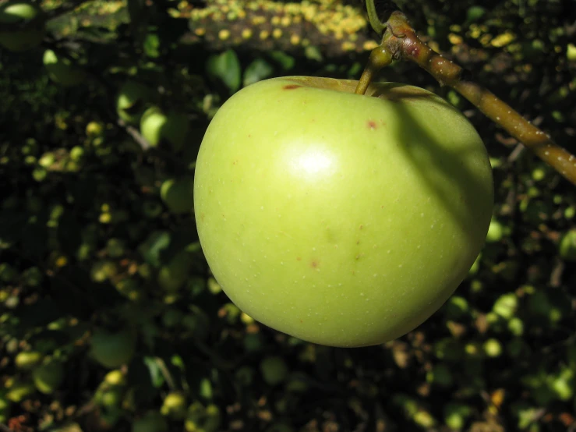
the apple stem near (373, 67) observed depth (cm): 17.1
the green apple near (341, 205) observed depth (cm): 16.7
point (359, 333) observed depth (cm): 19.0
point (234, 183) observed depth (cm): 17.6
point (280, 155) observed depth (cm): 17.0
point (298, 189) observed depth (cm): 16.9
